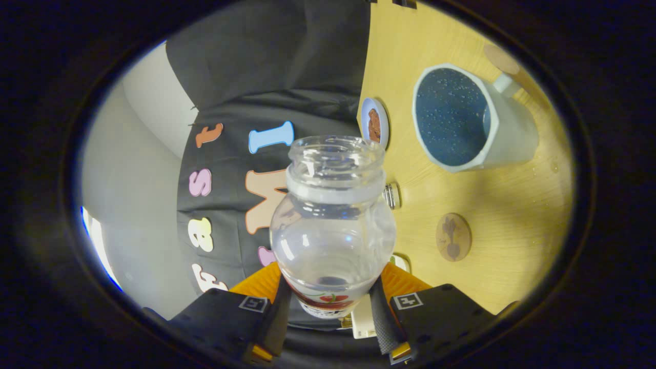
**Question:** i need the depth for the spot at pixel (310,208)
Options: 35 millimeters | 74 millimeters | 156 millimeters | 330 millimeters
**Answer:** 74 millimeters

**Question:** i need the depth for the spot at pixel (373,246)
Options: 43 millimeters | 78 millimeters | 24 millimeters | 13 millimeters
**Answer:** 78 millimeters

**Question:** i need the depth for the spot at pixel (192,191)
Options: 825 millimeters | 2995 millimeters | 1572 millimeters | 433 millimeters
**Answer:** 825 millimeters

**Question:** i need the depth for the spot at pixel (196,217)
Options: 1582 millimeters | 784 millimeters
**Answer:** 784 millimeters

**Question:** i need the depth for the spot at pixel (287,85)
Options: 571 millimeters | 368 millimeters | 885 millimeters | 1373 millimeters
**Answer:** 885 millimeters

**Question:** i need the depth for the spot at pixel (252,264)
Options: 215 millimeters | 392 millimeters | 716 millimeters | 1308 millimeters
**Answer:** 716 millimeters

